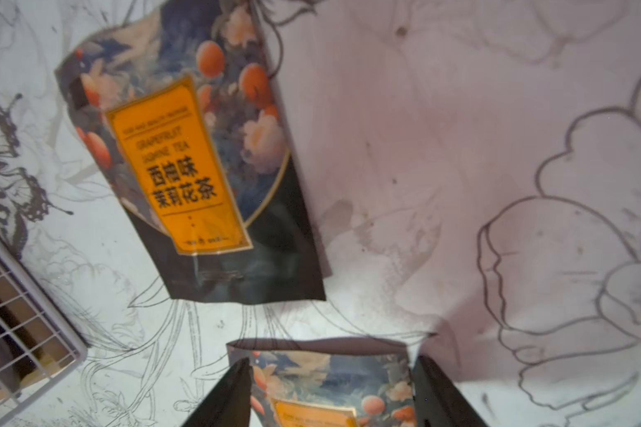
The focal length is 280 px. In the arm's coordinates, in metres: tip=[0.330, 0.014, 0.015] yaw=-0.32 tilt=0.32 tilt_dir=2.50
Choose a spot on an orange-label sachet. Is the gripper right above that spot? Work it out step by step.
Orange-label sachet: at (329, 413)
Spot straight below the gripper: (340, 357)
Error right in the image ≈ -0.004 m
Error up in the image ≈ -0.028 m
Image right, in the arm's axes = (cos(yaw), sin(yaw)) = (cos(-0.32), sin(-0.32)) = (0.949, -0.315)
Image up, in the arm's axes = (-sin(yaw), cos(yaw)) = (0.315, 0.949)
Move = error right × image right + error up × image up = -0.004 × (0.949, -0.315) + (-0.028) × (0.315, 0.949) = (-0.013, -0.025) m
Goal = tip + move = (0.330, 0.014) + (-0.013, -0.025) = (0.317, -0.011) m
Distance to move = √((-0.013)² + (-0.025)²) = 0.028 m
Lined up (within 0.02 m)? 0.028 ≥ 0.02, so no
